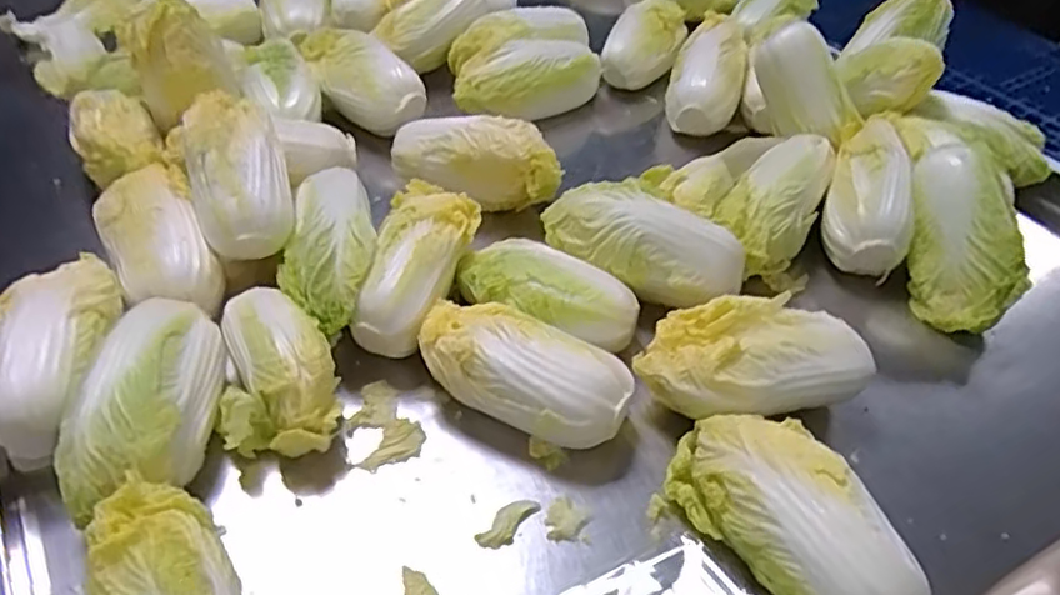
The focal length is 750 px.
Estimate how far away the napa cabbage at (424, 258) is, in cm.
69.6
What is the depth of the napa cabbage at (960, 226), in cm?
76.1
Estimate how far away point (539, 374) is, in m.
0.592
